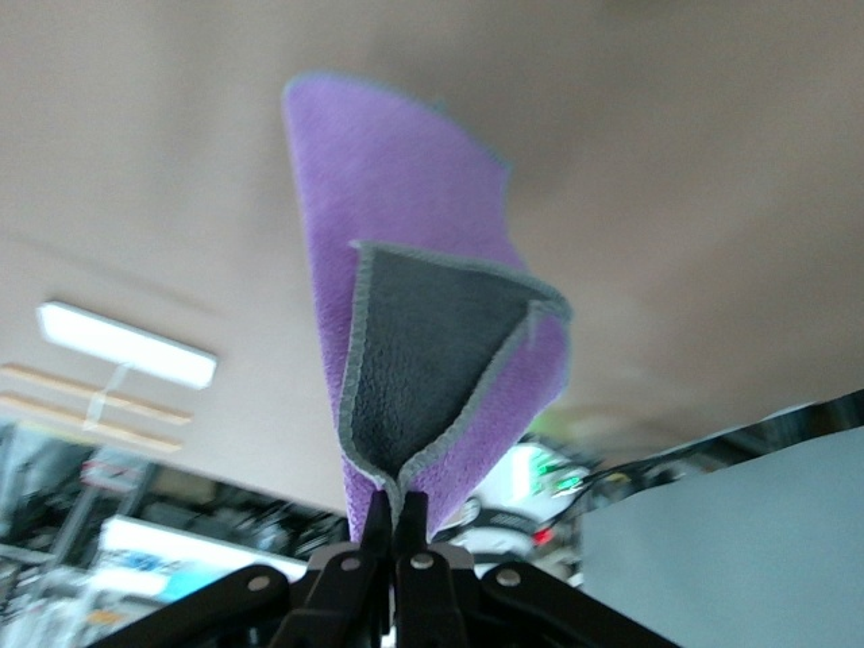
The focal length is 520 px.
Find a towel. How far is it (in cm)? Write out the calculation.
Location: (446, 343)
Opposite edges: (317, 312), (534, 278)
Span in the image = √((534 − 317)² + (312 − 278)²) = 220 px
True span ≈ 8.8 cm
Distance = focal length × true span / span in the image = 520 × 8.8 / 220 = 20.8 cm
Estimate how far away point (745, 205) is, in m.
0.453
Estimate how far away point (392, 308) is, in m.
0.194
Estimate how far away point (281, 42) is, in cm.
39.0
